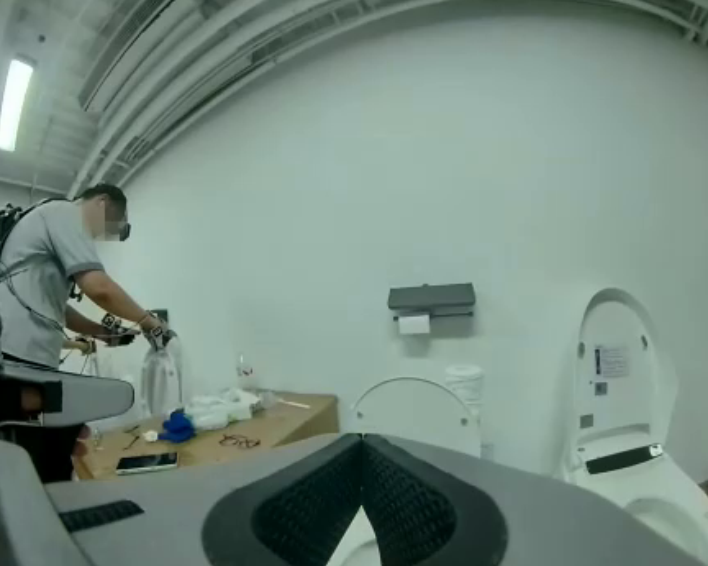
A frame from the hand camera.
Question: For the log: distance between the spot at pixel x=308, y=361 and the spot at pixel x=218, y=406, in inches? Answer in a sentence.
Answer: A straight line from the spot at pixel x=308, y=361 to the spot at pixel x=218, y=406 would be 15.7 in long.

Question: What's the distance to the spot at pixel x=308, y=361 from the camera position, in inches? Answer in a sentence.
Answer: The z-distance from the camera to the spot at pixel x=308, y=361 is 39.7 in.

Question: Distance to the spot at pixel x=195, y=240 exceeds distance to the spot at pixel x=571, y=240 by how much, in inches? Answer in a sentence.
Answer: The depth of the spot at pixel x=195, y=240 exceeds that of the spot at pixel x=571, y=240 by 27.1 in.

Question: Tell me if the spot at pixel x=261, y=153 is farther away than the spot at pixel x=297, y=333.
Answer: Yes.

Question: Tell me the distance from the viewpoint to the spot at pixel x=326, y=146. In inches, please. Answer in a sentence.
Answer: In this image, the depth of the spot at pixel x=326, y=146 is roughly 42.0 in.

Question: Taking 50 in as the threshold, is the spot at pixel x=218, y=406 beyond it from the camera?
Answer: No.

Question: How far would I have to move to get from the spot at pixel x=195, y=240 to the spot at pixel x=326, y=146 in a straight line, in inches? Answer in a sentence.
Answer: A string stretched from the spot at pixel x=195, y=240 to the spot at pixel x=326, y=146 would measure 37.3 in.

